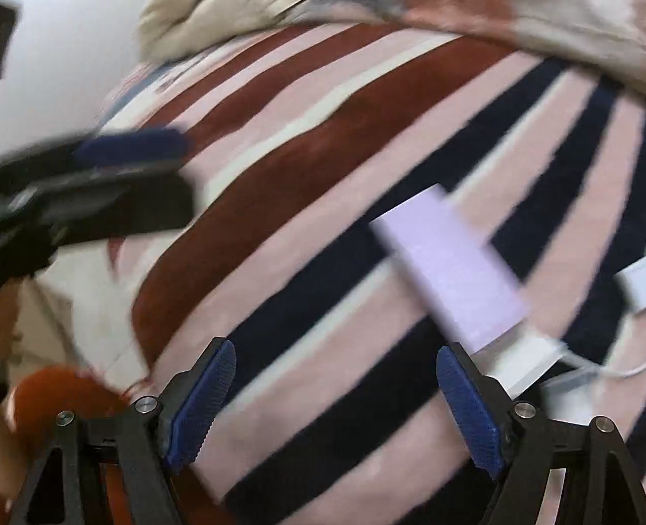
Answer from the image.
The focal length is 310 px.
Prompt: I need the actual distance from the spot at pixel (245, 9) to the spot at pixel (427, 229), not the on-screen one. Give it in m. Answer in JSON.
Response: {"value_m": 0.534}

Prompt: Tell me the distance from the viewpoint to the spot at pixel (491, 345). Give it in m. Answer in JSON.
Response: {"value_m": 0.131}

Prompt: The spot at pixel (136, 197) or the spot at pixel (245, 9), farther from camera? Answer in JSON.
Response: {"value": "spot at pixel (245, 9)"}

